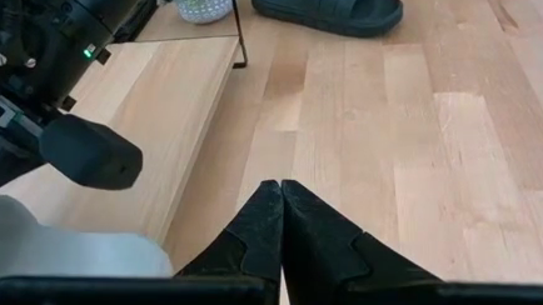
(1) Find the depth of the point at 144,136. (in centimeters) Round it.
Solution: 40
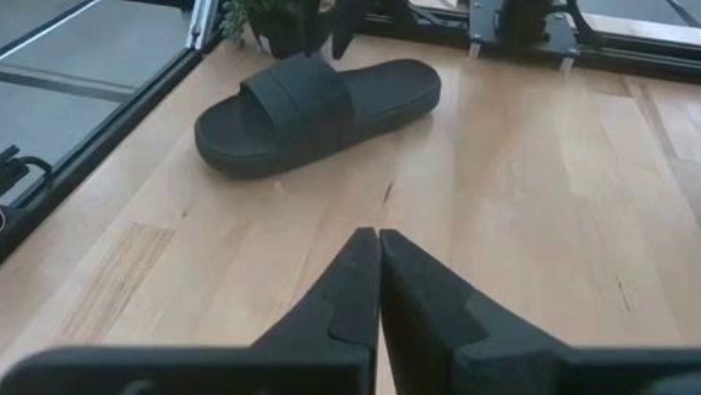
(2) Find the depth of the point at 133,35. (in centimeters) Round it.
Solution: 243
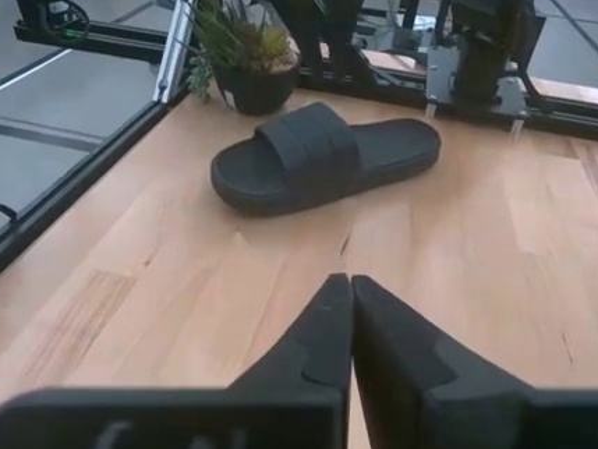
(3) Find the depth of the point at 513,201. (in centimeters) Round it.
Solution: 43
